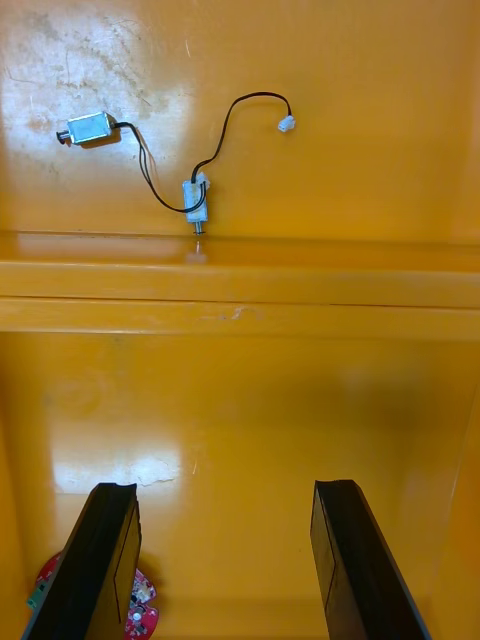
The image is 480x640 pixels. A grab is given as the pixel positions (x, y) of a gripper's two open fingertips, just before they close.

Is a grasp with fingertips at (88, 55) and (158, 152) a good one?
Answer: No

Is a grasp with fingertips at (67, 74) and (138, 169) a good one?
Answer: Yes

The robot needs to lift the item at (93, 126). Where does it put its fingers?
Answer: [[87, 94], [100, 164]]

